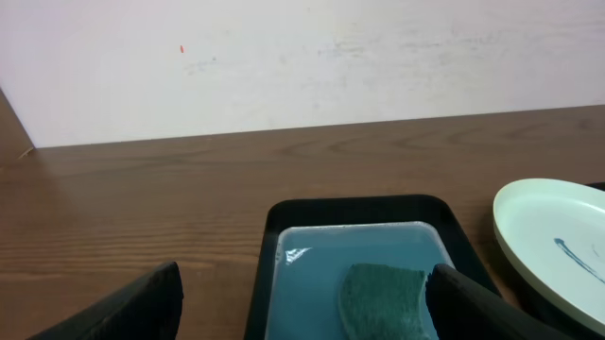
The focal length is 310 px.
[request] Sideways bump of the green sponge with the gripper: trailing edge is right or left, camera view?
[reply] left
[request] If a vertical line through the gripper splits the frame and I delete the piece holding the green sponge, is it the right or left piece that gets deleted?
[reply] right
